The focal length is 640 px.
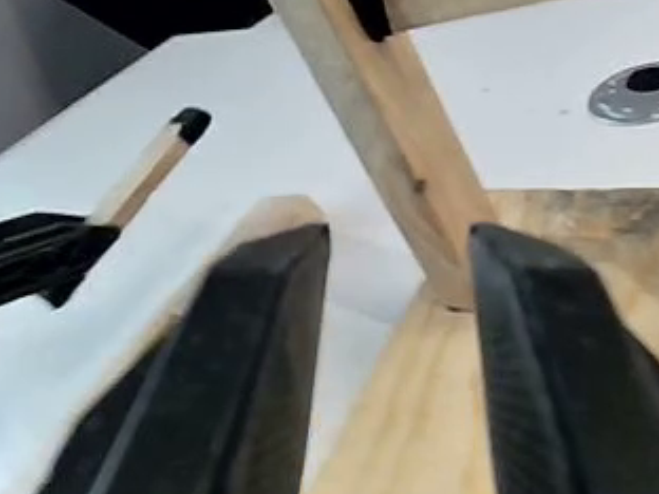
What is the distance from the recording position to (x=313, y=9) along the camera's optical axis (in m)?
0.183

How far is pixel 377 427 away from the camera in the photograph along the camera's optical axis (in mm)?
207

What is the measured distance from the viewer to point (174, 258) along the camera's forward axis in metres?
0.416

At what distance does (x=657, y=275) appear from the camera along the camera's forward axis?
0.201 meters

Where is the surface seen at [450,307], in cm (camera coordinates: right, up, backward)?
(4.4, -2.2, -23.2)

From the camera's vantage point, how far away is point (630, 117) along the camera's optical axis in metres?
0.309

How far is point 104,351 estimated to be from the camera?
1.213 ft

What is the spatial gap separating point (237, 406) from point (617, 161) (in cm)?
27.8

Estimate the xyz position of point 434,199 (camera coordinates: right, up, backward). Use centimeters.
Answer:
(3.5, 1.6, -20.9)

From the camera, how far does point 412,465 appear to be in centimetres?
19.0

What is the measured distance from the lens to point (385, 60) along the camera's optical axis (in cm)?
19.7

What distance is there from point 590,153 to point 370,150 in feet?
0.506

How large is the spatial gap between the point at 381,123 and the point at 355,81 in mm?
15

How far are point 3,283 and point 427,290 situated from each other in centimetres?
23.0

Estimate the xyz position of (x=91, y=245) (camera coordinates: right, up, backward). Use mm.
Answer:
(-132, 1, -369)

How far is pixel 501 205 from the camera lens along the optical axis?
0.263 metres
